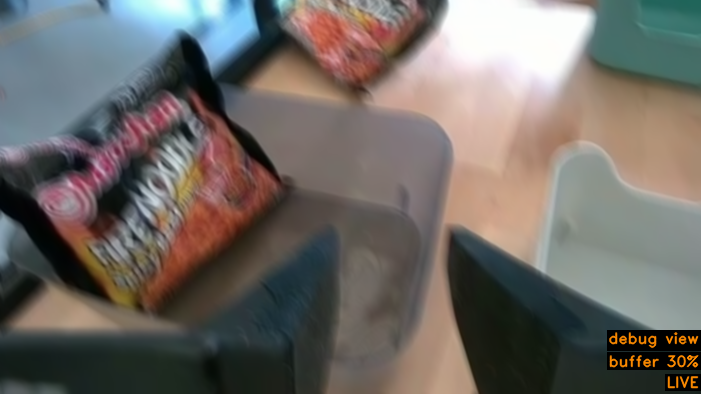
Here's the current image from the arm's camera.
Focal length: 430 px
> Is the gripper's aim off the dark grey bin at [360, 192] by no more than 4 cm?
No.
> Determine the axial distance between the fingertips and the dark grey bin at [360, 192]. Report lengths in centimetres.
Around 17.9 cm.
